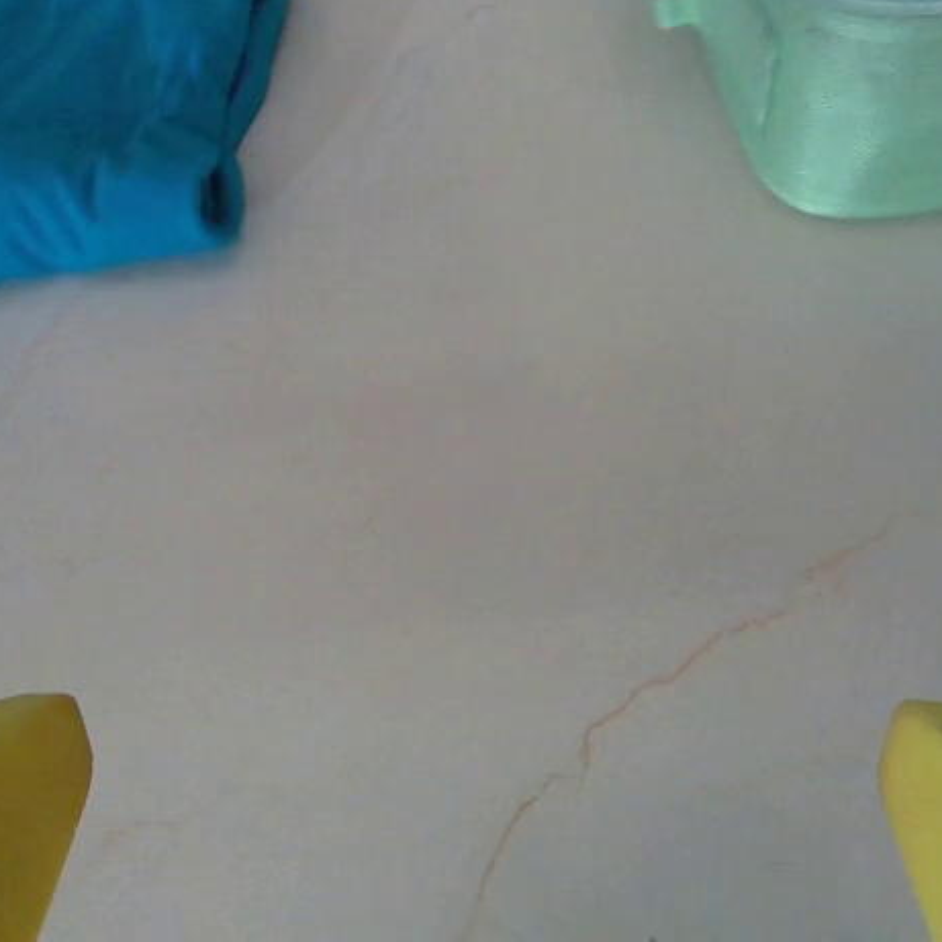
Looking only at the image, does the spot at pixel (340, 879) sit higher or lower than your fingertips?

lower

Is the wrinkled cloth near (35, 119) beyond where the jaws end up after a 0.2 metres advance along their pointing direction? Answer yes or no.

yes

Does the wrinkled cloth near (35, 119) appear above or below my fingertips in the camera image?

above

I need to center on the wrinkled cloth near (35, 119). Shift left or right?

left

